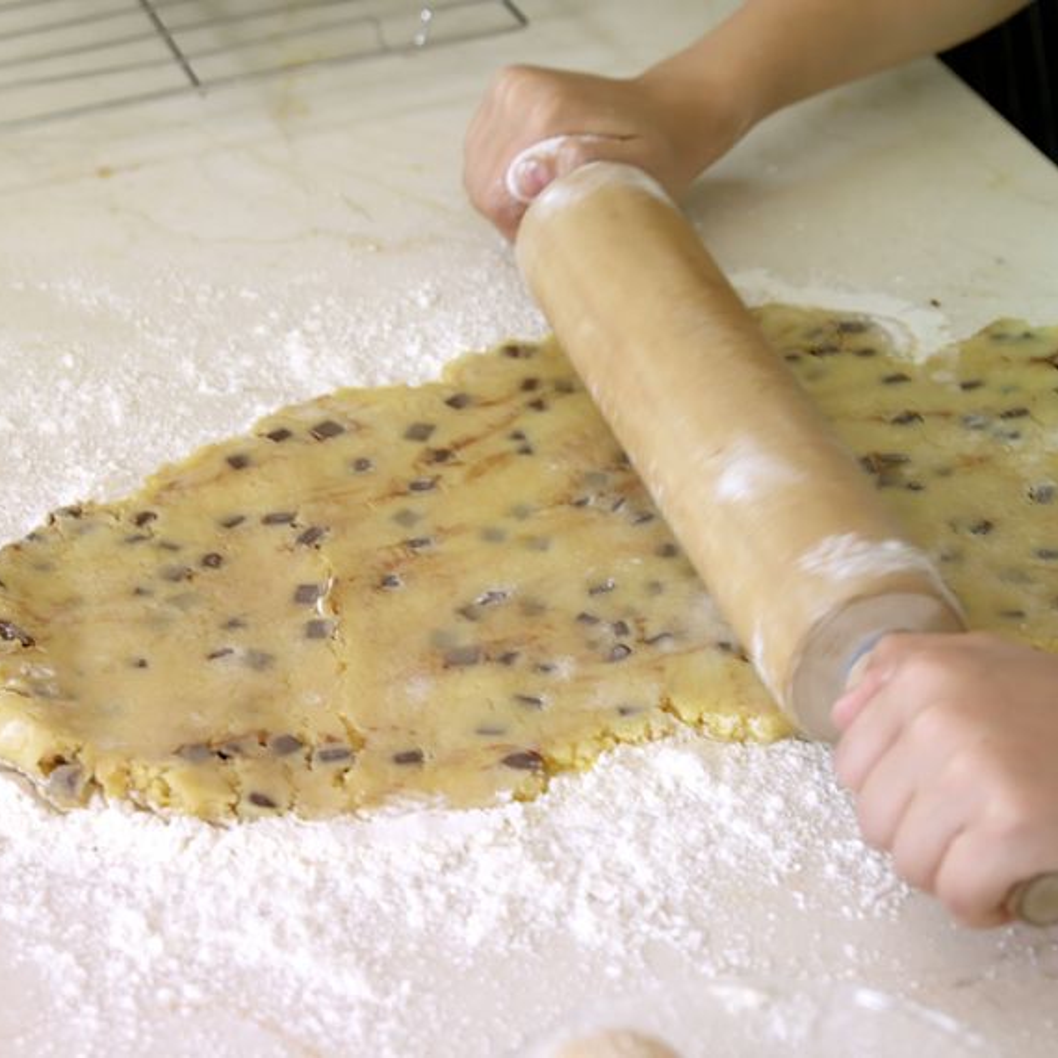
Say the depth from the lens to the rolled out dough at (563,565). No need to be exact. 123cm
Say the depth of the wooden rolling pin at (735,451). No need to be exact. 117cm
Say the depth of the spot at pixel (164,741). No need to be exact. 114cm
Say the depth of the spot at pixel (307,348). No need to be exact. 136cm
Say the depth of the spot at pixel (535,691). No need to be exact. 116cm
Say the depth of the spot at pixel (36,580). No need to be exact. 123cm
